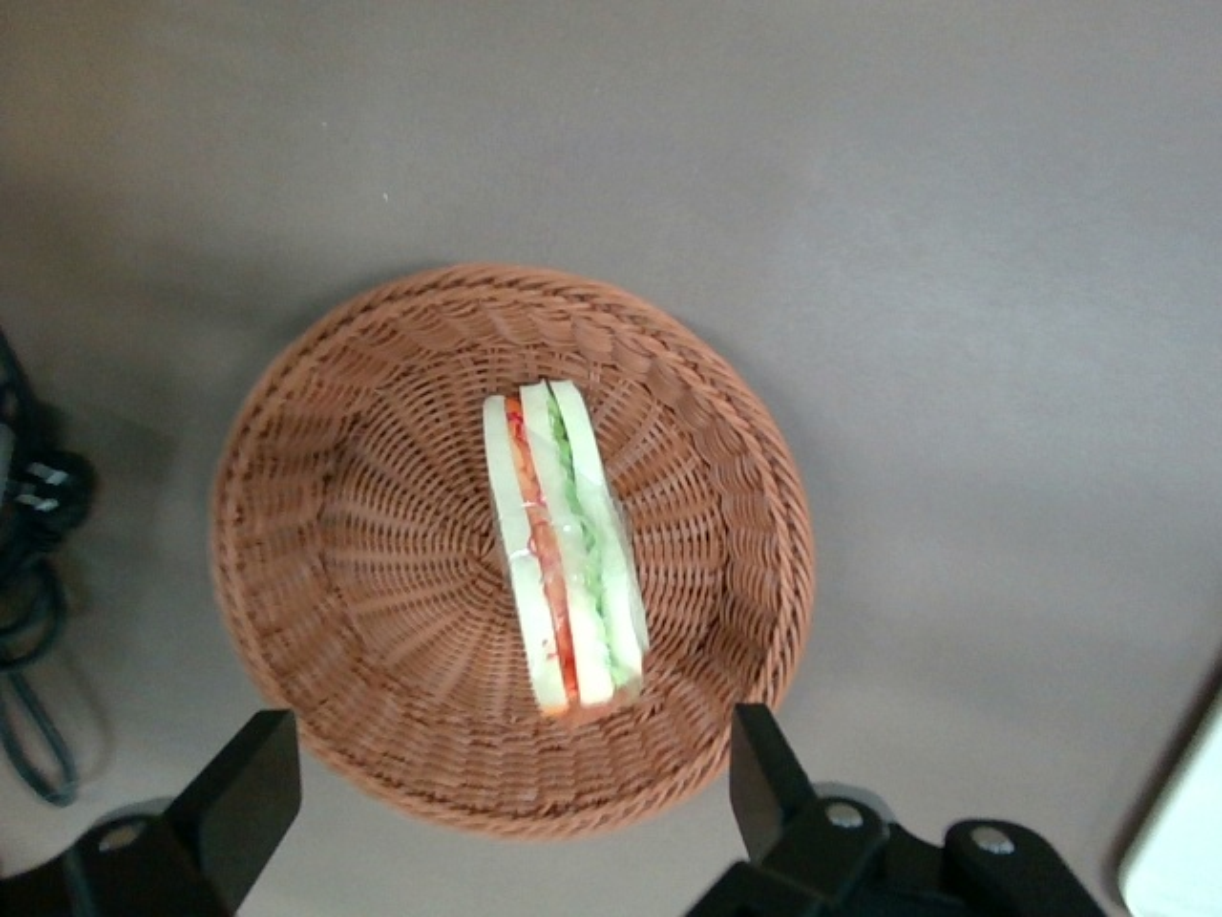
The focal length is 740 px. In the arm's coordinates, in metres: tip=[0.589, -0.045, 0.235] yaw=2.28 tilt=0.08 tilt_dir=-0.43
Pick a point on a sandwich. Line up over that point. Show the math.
Sandwich: pixel (562, 574)
Where the gripper would land: (614, 512)
Gap right in the picture ≈ -0.019 m
Gap up in the picture ≈ -0.019 m
Picture right, in the arm's axes = (cos(yaw), sin(yaw)) = (cos(2.28), sin(2.28)) = (-0.651, 0.759)
Picture up, in the arm's axes = (-sin(yaw), cos(yaw)) = (-0.759, -0.651)
Move = gap right × picture right + gap up × picture up = -0.019 × (-0.651, 0.759) + (-0.019) × (-0.759, -0.651) = (0.027, -0.002) m
Goal = tip + move = (0.589, -0.045) + (0.027, -0.002) = (0.616, -0.047) m
Distance to move = √(0.027² + (-0.002)²) = 0.027 m
Already lined up (within 0.02 m)? 0.027 ≥ 0.02, so no
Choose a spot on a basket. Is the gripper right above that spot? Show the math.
Basket: pixel (361, 554)
Where the gripper would land: (614, 512)
Gap right in the picture ≈ -0.141 m
Gap up in the picture ≈ -0.041 m
Picture right, in the arm's axes = (cos(yaw), sin(yaw)) = (cos(2.28), sin(2.28)) = (-0.651, 0.759)
Picture up, in the arm's axes = (-sin(yaw), cos(yaw)) = (-0.759, -0.651)
Move = gap right × picture right + gap up × picture up = -0.141 × (-0.651, 0.759) + (-0.041) × (-0.759, -0.651) = (0.123, -0.080) m
Goal = tip + move = (0.589, -0.045) + (0.123, -0.080) = (0.712, -0.125) m
Distance to move = √(0.123² + (-0.080)²) = 0.147 m
Lined up (within 0.02 m)? 0.147 ≥ 0.02, so no
